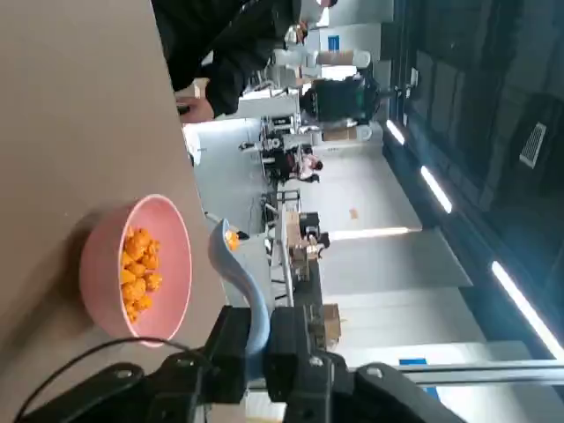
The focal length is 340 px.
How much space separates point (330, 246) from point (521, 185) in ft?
9.111

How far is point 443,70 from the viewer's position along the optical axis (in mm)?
5173

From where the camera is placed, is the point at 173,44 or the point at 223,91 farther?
the point at 223,91

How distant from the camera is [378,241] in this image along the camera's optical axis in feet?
18.370

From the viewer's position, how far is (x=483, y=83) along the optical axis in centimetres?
432.0

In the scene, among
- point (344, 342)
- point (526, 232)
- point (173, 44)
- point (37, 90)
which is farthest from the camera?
point (344, 342)

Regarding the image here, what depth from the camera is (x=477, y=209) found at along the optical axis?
4.616 m

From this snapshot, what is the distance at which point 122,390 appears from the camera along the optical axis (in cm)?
9.0

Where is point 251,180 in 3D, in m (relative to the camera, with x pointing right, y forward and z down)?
(-0.518, 5.346, -0.548)

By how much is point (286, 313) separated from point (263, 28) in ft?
3.750

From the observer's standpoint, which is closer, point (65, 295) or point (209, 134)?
point (65, 295)

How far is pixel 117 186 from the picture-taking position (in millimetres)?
348

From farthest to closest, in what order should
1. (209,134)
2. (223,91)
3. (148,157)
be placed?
1. (209,134)
2. (223,91)
3. (148,157)

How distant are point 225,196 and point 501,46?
3.670 m

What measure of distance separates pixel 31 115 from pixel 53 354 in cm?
17.5

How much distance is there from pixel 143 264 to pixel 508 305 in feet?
16.095

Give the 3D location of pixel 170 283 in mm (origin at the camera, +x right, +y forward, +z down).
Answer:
(-122, 363, 73)

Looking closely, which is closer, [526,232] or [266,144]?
[266,144]

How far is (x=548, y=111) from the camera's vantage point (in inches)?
133.50

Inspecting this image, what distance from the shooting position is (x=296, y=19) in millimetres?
1162

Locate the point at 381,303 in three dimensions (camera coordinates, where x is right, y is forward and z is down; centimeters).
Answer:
(142.0, 501.5, 130.4)

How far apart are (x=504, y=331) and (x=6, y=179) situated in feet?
16.996

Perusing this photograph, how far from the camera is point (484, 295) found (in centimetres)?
457.0
